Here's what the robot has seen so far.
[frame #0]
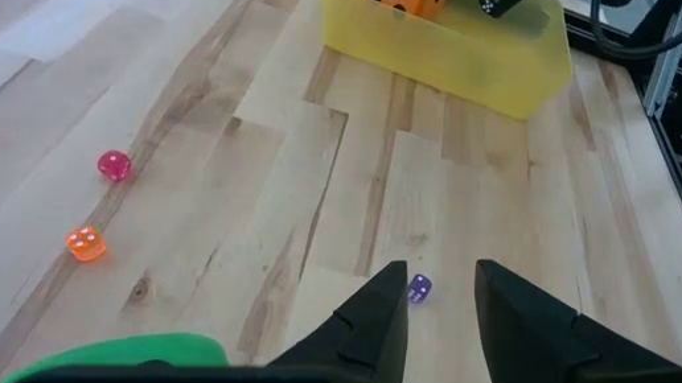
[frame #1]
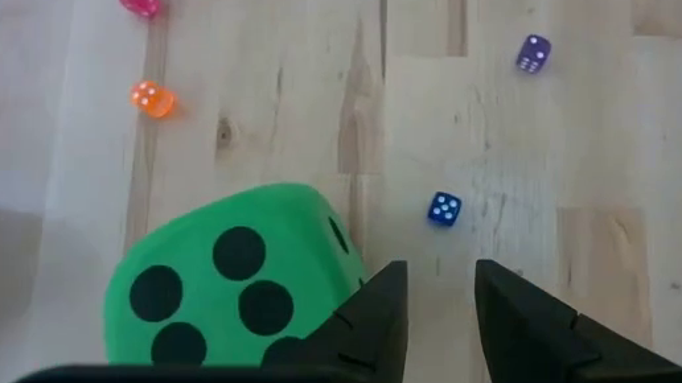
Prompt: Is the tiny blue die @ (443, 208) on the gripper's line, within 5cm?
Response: Yes.

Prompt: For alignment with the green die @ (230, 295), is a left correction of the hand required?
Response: Yes.

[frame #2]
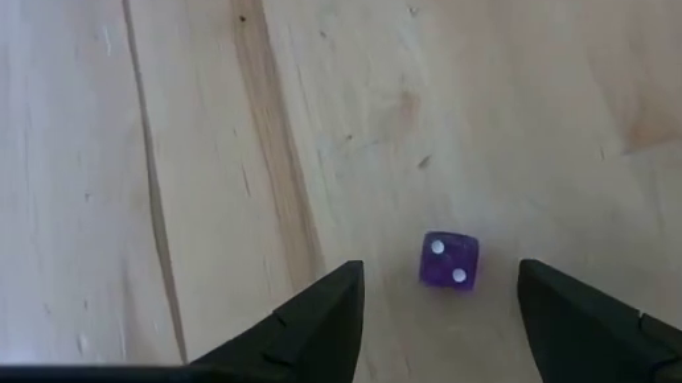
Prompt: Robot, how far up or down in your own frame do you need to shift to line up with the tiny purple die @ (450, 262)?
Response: Up 0.7cm.

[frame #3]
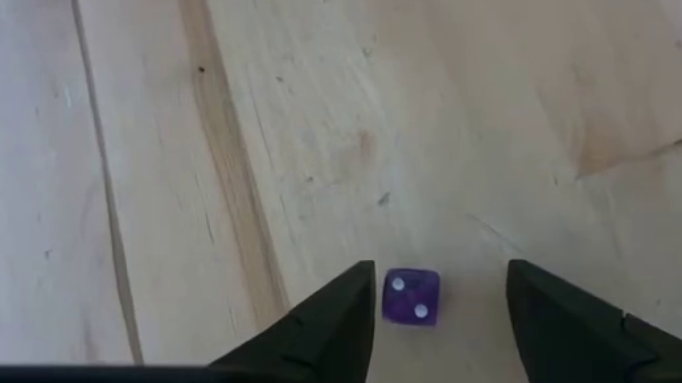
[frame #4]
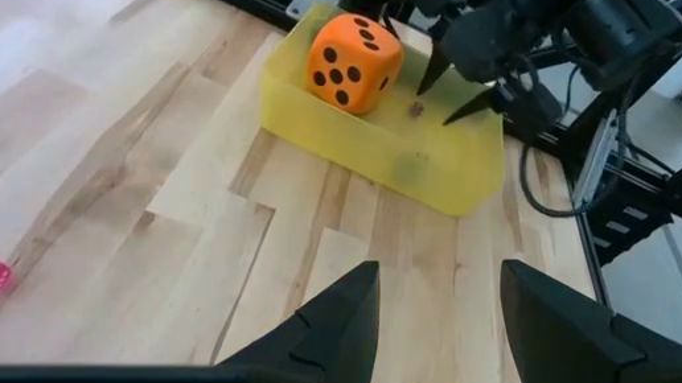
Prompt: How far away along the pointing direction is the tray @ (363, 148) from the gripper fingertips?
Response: 30.8cm.

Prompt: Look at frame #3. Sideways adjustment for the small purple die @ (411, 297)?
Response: Left 0.9cm.

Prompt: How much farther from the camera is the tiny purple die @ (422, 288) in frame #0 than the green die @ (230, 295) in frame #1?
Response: 15.1cm.

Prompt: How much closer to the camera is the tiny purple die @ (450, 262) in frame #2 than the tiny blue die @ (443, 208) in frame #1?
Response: 10.4cm.

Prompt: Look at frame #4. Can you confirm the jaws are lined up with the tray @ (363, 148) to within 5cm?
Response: No.

